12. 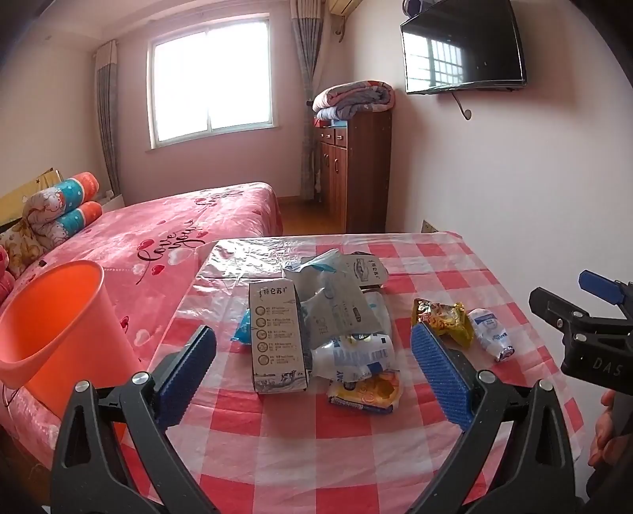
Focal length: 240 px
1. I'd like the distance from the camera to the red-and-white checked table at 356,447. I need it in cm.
18.0cm.
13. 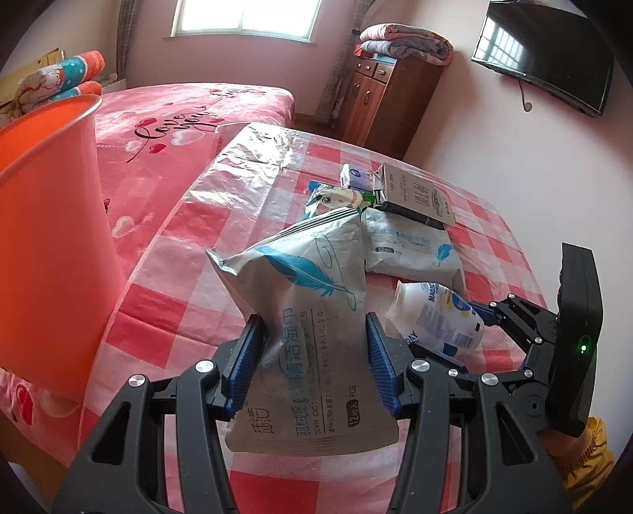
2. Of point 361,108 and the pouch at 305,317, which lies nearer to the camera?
The pouch at 305,317.
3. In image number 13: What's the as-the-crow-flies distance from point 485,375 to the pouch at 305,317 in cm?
7.6cm.
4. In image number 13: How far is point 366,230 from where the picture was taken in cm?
25.0cm.
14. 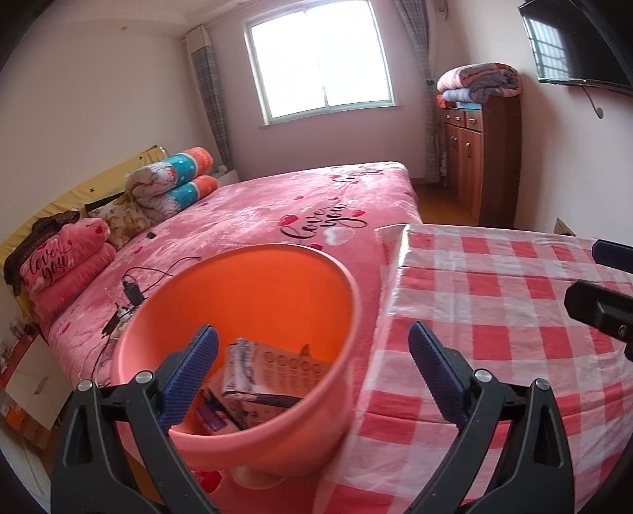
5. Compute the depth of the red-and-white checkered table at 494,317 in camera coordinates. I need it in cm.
25.6cm.
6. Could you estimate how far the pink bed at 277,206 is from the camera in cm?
107.2cm.
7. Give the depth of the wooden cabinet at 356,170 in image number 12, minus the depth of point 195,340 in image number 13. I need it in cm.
133.3cm.
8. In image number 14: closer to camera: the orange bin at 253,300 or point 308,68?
The orange bin at 253,300.
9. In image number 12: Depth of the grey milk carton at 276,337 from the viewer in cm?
25.1cm.
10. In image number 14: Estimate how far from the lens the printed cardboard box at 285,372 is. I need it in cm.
21.2cm.
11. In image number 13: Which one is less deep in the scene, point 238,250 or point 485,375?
Point 485,375.
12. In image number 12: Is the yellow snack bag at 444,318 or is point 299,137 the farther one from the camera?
Point 299,137.
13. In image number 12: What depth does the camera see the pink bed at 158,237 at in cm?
85.0cm.
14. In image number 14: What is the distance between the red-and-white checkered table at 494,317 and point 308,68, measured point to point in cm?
275.2cm.
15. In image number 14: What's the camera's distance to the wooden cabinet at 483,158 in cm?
110.1cm.
